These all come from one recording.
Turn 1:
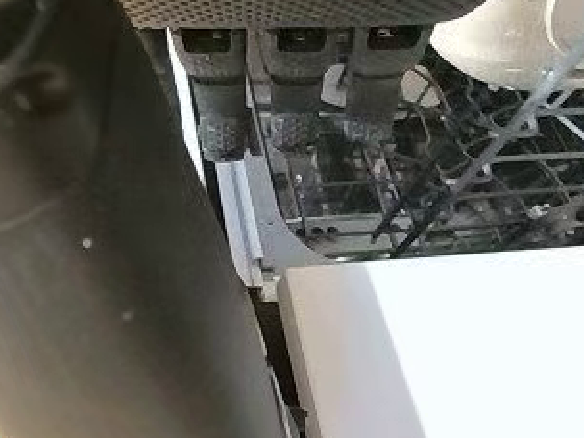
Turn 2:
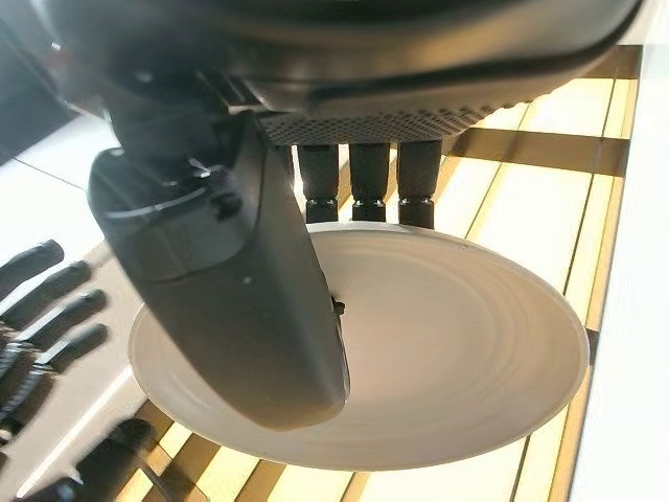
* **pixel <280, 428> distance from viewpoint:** 3.4 in
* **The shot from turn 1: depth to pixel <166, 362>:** 2.3 in
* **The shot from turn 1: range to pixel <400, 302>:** 9.9 in
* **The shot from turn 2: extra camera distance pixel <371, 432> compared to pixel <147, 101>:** 6.0 in
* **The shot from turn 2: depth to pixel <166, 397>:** 6.6 in
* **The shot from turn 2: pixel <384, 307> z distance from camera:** 5.4 in
